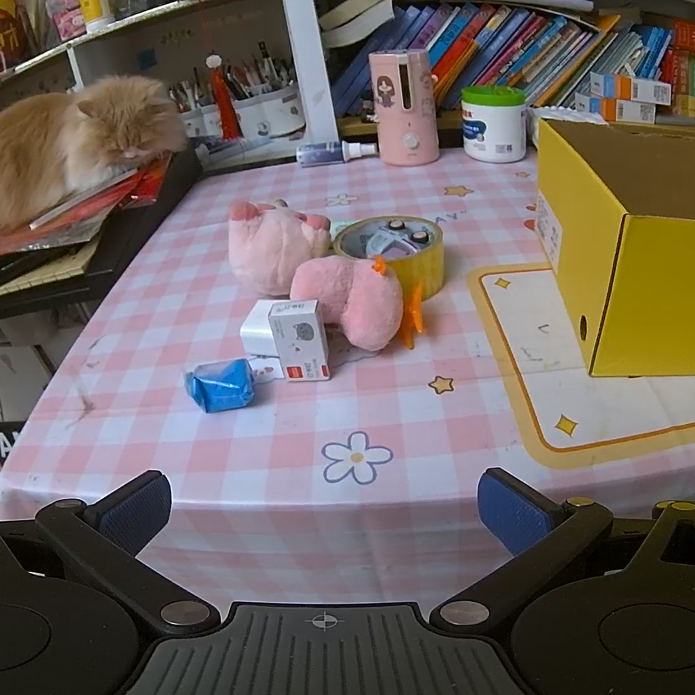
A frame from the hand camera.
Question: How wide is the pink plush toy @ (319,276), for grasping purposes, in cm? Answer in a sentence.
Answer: The span of the pink plush toy @ (319,276) from edge to edge is 5.3 cm.

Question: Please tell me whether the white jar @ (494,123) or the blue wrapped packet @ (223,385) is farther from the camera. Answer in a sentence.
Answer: Ranking the white jar @ (494,123) and the blue wrapped packet @ (223,385) by depth, the farther comes out as the white jar.

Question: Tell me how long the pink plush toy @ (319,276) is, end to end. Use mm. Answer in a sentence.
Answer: Based on the photo, the length of the pink plush toy @ (319,276) is estimated at 75 mm.

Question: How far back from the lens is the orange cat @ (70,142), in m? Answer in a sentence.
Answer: The range from the camera to the orange cat @ (70,142) is 0.567 m.

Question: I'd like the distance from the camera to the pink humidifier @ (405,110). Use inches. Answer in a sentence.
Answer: From the lens, the pink humidifier @ (405,110) is about 22.9 in away.

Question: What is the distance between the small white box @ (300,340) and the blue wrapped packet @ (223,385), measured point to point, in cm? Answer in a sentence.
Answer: As the crow flies, the small white box @ (300,340) to the blue wrapped packet @ (223,385) is 5.9 cm.

